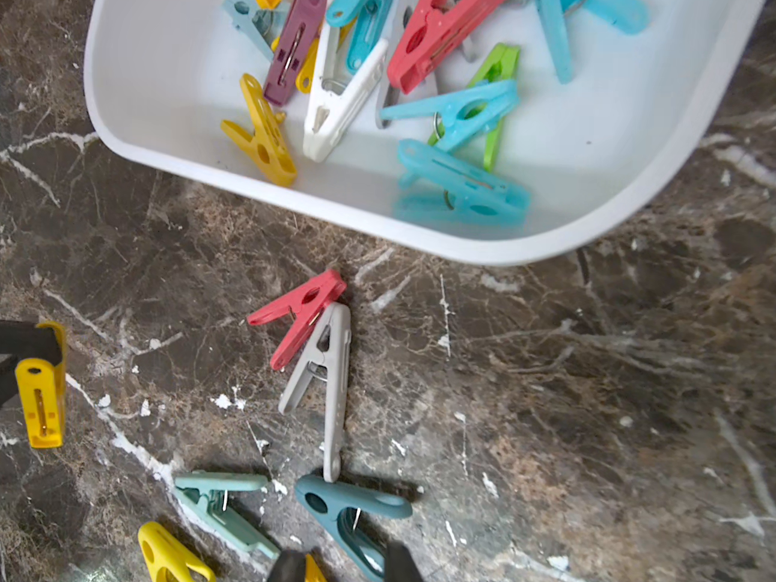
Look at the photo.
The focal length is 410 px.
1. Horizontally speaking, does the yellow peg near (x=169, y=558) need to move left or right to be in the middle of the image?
right
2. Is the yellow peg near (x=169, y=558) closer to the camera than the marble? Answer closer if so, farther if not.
farther
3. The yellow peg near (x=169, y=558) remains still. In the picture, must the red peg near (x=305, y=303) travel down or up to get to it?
down
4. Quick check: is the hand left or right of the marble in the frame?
left
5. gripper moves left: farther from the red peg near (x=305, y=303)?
No.
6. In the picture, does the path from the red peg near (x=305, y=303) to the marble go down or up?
down
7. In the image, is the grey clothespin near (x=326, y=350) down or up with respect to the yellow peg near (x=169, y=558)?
up
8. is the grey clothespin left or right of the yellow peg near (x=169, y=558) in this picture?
right
